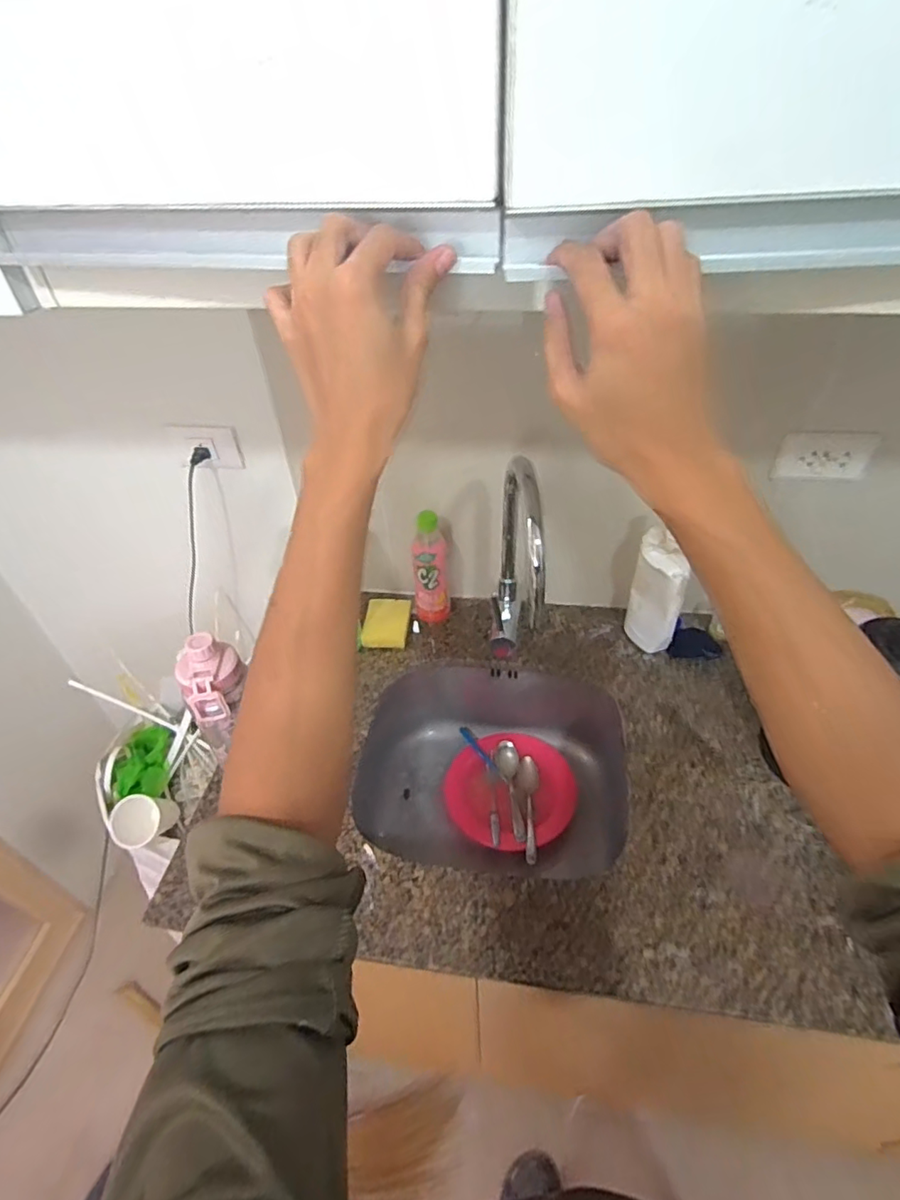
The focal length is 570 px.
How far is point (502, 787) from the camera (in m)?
0.979
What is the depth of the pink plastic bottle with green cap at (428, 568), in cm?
96.8
